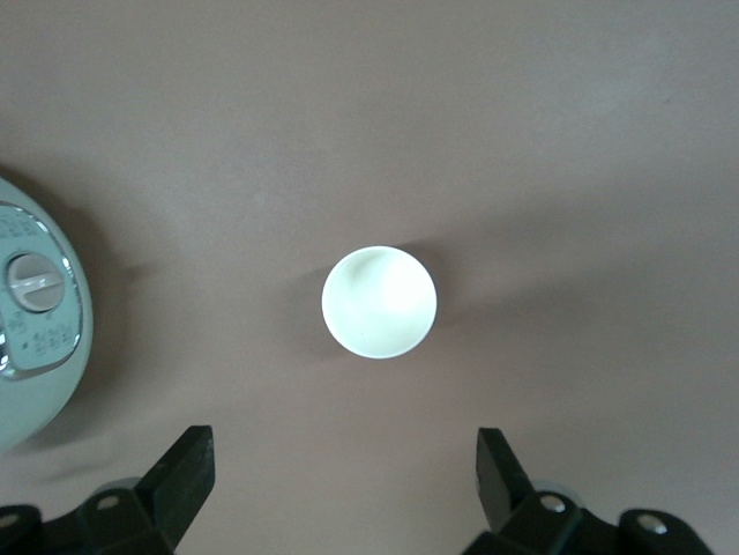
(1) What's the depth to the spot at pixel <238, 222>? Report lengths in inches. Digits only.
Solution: 14.8
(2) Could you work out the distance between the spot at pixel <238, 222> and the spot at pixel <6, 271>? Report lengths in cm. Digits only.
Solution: 15.8
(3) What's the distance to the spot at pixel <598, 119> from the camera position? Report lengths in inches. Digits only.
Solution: 14.2
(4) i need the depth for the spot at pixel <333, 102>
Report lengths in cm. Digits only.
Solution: 36.1
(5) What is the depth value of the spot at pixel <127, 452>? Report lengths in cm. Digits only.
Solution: 40.8
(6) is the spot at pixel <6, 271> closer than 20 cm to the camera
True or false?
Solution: False
